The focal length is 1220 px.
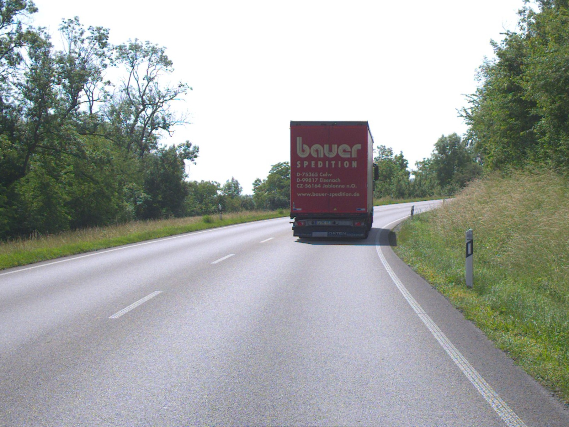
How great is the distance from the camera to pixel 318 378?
10311 mm

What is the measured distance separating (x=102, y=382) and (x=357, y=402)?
221 centimetres

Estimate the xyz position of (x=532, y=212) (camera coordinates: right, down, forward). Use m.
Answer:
(5.82, -0.02, 28.48)

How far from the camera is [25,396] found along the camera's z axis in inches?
367

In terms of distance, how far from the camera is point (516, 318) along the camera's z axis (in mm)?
15509

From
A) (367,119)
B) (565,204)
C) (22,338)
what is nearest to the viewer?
(22,338)

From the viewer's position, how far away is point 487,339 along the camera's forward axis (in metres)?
13.0

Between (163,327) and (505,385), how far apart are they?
5.28 meters

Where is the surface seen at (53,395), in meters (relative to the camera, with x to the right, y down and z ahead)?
(-1.76, 1.38, 9.34)

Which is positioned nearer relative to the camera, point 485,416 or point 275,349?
point 485,416

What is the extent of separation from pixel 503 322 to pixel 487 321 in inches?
15.3

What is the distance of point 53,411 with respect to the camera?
28.6 ft

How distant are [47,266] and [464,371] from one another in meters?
16.7

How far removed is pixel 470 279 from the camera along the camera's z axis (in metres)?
21.6

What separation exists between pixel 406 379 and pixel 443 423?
1870 millimetres

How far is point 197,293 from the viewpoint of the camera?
18.8 meters

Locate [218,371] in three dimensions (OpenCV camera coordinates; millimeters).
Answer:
(-578, 1370, 10643)

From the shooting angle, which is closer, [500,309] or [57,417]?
[57,417]

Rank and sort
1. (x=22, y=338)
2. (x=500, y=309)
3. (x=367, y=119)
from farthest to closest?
(x=367, y=119) → (x=500, y=309) → (x=22, y=338)

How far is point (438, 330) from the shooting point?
45.4 ft

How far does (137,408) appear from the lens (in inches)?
346

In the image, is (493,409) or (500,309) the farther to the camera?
(500,309)

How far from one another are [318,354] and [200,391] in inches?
95.2
